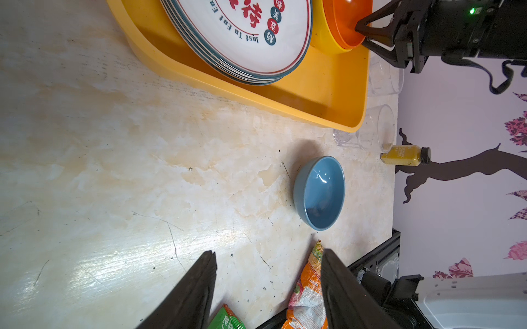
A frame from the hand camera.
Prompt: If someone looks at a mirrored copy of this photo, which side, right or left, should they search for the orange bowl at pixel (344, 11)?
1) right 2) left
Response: 2

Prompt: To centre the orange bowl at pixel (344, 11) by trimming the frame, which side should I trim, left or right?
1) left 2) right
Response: 1

